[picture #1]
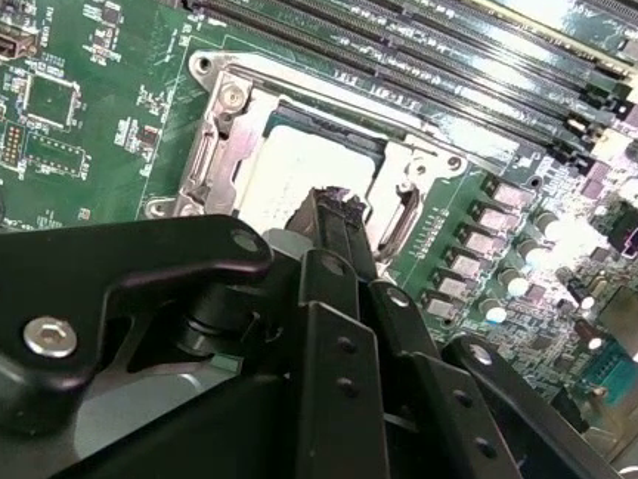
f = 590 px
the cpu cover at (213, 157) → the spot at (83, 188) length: 51 mm
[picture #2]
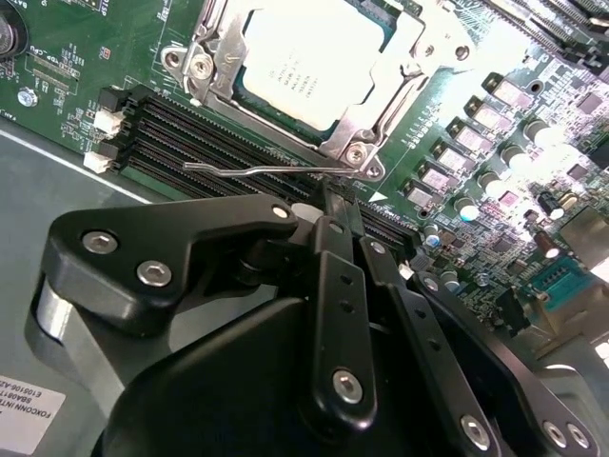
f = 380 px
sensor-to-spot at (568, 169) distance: 157 mm
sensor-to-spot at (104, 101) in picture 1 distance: 196 mm
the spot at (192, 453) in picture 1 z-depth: 69 mm
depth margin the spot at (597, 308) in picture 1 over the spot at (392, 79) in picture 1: 49 mm
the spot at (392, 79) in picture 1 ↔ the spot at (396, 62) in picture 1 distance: 5 mm
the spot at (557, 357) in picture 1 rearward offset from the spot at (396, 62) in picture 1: 63 mm
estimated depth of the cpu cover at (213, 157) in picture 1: 202 mm
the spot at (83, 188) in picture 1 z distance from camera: 210 mm
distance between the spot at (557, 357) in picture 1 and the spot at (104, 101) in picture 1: 212 mm
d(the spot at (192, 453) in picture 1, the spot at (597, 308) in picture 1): 220 mm
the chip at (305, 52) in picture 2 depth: 134 mm
